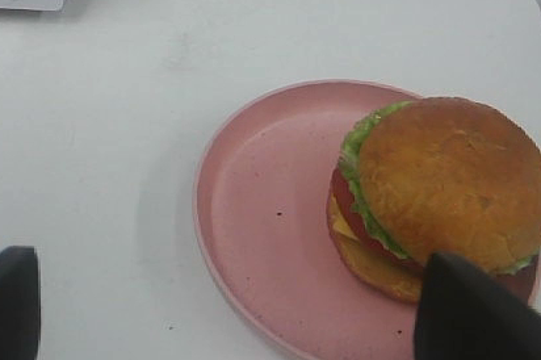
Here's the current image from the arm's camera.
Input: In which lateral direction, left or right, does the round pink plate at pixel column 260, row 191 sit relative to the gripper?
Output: Right.
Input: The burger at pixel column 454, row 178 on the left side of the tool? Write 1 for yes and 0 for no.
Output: 0
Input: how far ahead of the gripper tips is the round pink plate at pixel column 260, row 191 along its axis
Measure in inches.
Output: 11.0 in.
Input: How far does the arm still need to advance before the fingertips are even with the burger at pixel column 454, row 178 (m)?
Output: 0.189 m.
